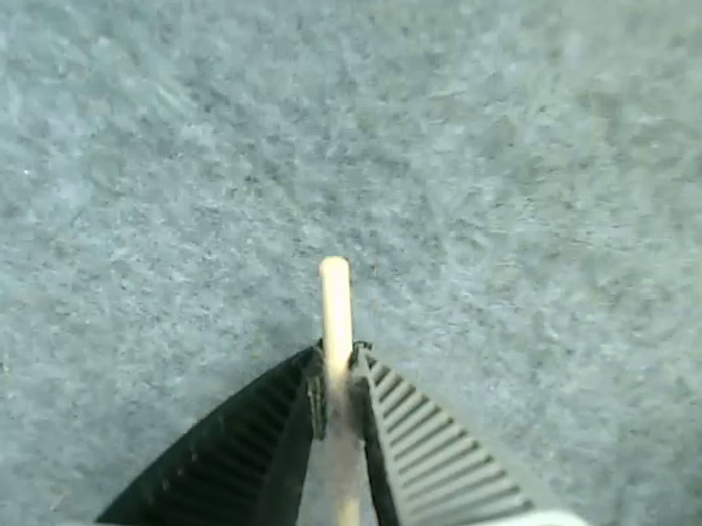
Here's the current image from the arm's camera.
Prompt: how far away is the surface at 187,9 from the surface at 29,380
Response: Best guess: 93 mm.

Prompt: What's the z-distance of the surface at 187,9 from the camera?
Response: Its depth is about 116 mm.

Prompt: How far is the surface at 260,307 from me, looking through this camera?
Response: That's 137 mm.

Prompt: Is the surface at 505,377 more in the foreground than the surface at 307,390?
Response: No

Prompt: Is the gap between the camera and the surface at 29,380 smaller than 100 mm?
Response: No

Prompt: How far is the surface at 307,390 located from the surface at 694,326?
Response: approx 96 mm

